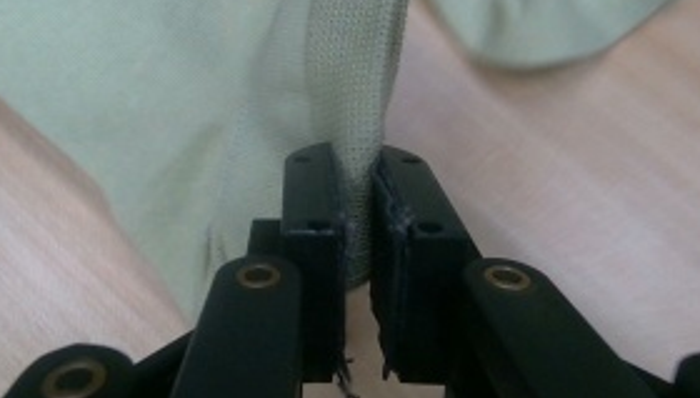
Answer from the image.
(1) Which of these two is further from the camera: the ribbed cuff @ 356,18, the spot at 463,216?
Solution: The spot at 463,216.
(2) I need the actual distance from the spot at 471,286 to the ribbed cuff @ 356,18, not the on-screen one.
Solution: 5.3 centimetres.
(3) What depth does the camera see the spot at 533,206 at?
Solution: 15.3 centimetres.
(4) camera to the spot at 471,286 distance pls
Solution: 7.2 centimetres.
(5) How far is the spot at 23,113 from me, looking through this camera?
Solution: 14.7 centimetres.
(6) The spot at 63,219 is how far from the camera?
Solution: 14.3 centimetres.
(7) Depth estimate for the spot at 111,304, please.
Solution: 14.0 centimetres.
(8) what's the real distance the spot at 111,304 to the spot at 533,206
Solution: 11.6 centimetres.
